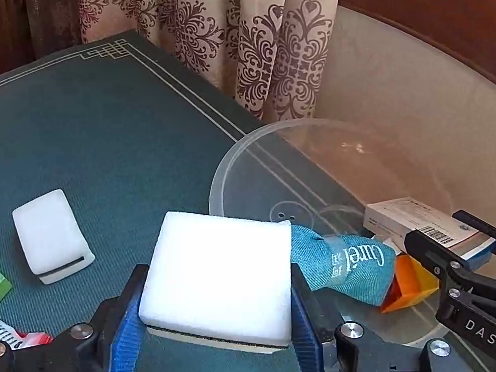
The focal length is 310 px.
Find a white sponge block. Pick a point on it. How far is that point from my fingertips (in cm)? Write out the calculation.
Where the fingertips would meet: pixel (219, 271), depth ≈ 13.1 cm
White sponge block: pixel (218, 276), depth ≈ 10.1 cm
Forward = object depth - fingertip depth = 10.1 - 13.1 = -3.0 cm
Right of the fingertips ≈ 0.0 cm
Down from the fingertips ≈ -0.6 cm
Total distance = sqrt(forward^2 + right^2 + down^2) = sqrt((-3.0)^2 + 0.0^2 + (-0.6)^2) = 3.1 cm
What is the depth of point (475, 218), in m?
0.18
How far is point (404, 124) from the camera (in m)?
0.26
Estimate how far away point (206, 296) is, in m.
0.10
